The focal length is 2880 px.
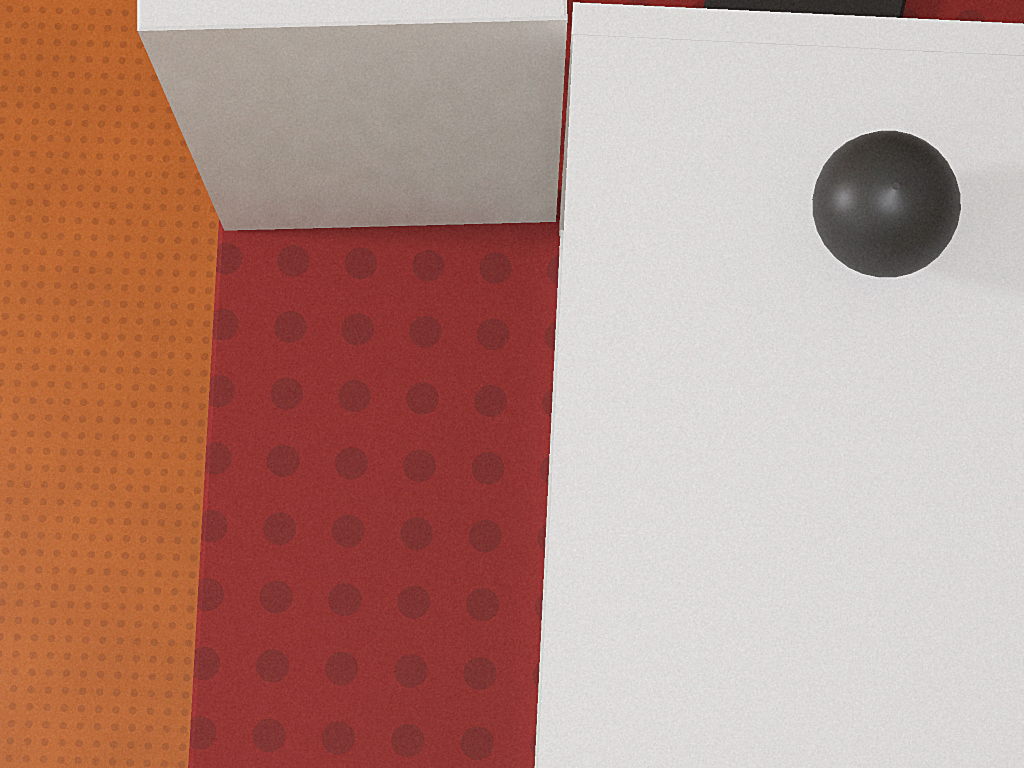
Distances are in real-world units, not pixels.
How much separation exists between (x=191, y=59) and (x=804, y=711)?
27.8 centimetres

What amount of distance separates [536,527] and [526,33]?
279 millimetres

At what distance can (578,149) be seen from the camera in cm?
86.1

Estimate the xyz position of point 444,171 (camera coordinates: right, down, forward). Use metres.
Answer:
(-0.025, -0.077, 1.045)

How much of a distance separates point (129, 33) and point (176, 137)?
0.262 ft

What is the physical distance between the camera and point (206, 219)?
192.0 centimetres

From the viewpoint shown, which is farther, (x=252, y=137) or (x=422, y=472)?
(x=422, y=472)

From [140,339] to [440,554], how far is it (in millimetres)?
833

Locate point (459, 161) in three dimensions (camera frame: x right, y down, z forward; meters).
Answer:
(-0.019, -0.080, 1.032)

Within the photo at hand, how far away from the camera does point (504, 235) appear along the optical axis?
1129 millimetres

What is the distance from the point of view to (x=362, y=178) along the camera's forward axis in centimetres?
105.2

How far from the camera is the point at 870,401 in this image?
33.37 inches

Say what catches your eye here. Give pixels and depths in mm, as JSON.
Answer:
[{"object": "ball", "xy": [886, 204], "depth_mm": 815}]

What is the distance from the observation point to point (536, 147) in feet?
3.332

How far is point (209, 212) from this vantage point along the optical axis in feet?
6.302

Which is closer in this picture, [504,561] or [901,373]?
[901,373]

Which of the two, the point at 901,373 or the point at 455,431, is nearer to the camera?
the point at 901,373

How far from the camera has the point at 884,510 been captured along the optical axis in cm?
84.2
